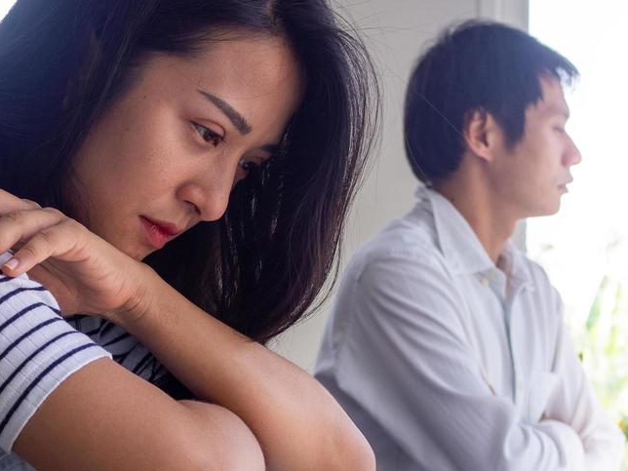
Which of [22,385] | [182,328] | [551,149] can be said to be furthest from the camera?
[551,149]

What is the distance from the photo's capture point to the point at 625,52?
3542 millimetres

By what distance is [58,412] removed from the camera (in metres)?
0.81

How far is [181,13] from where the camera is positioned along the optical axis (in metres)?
1.13

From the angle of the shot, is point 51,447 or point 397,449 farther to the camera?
point 397,449

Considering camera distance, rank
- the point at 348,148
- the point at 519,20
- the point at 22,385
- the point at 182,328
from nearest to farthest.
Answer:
the point at 22,385
the point at 182,328
the point at 348,148
the point at 519,20

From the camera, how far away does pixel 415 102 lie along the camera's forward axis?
2.20 meters

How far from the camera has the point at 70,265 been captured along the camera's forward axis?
0.99 meters

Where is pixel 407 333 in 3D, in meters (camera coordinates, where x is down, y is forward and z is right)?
(0.14, 1.80, 0.13)

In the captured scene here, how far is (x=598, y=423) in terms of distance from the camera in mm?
2008

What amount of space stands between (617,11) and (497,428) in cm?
212

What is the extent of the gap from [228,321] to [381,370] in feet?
1.74

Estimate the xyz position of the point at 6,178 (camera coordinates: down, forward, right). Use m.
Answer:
(-0.05, 1.10, -0.28)

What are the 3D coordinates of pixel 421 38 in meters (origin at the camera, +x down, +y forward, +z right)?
(-0.52, 3.38, 0.28)

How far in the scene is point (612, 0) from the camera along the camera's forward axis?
11.7ft

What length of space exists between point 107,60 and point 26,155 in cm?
11

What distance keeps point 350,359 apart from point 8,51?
889 millimetres

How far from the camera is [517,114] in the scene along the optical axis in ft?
6.95

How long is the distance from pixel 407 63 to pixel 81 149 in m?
2.34

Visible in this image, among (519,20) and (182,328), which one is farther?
(519,20)

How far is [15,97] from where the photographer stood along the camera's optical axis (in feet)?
3.58

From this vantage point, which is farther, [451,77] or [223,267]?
[451,77]

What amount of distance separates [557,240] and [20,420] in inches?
109
